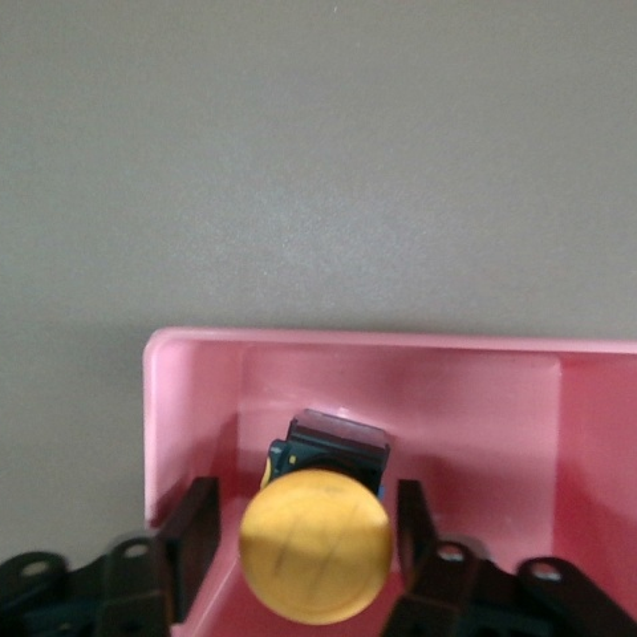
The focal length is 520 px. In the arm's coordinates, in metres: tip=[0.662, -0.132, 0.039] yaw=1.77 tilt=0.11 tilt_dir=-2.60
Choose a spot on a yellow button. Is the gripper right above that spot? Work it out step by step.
Yellow button: at (315, 544)
Going straight down, the gripper lands at: (310, 507)
Error right in the picture ≈ 0.005 m
Error up in the picture ≈ 0.003 m
Picture right, in the arm's axes = (cos(yaw), sin(yaw)) = (cos(1.77), sin(1.77)) = (-0.198, 0.980)
Picture up, in the arm's axes = (-sin(yaw), cos(yaw)) = (-0.980, -0.198)
Move = error right · picture right + error up · picture up = 0.005 · (-0.198, 0.980) + 0.003 · (-0.980, -0.198) = (-0.004, 0.004) m
Target = tip + move = (0.662, -0.132) + (-0.004, 0.004) = (0.658, -0.128) m
Distance to move = √((-0.004)² + 0.004²) = 0.006 m
Lined up (within 0.02 m)? 0.006 < 0.02, so yes
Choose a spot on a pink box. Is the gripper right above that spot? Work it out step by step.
Pink box: at (607, 438)
Going straight down, the gripper lands at: (310, 507)
Error right in the picture ≈ 0.099 m
Error up in the picture ≈ 0.019 m
Picture right, in the arm's axes = (cos(yaw), sin(yaw)) = (cos(1.77), sin(1.77)) = (-0.198, 0.980)
Picture up, in the arm's axes = (-sin(yaw), cos(yaw)) = (-0.980, -0.198)
Move = error right · picture right + error up · picture up = 0.099 · (-0.198, 0.980) + 0.019 · (-0.980, -0.198) = (-0.038, 0.093) m
Target = tip + move = (0.662, -0.132) + (-0.038, 0.093) = (0.624, -0.039) m
Distance to move = √((-0.038)² + 0.093²) = 0.100 m
Lined up (within 0.02 m)? 0.100 ≥ 0.02, so no
